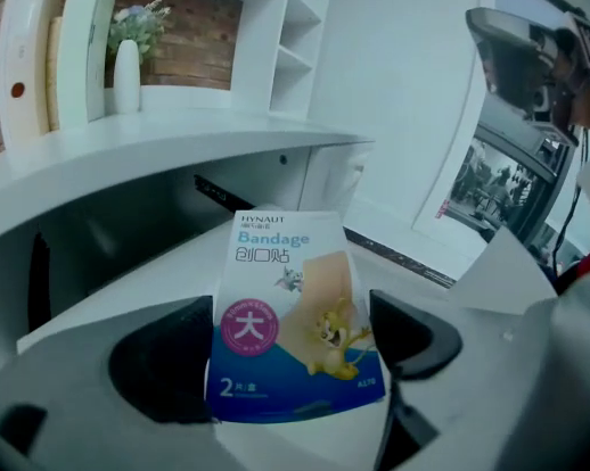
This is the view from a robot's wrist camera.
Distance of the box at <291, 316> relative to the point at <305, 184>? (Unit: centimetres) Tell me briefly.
Around 18.7 centimetres, point to point.
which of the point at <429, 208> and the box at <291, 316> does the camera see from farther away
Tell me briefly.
The point at <429, 208> is deeper.
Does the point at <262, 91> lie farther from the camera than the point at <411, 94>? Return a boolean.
false
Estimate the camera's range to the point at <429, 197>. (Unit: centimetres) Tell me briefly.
That's 86.5 centimetres.
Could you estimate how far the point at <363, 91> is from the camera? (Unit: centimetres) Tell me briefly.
Roughly 72.2 centimetres.
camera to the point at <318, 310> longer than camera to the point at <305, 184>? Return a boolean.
false
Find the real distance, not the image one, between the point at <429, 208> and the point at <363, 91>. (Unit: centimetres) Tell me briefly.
The distance is about 79.6 centimetres.
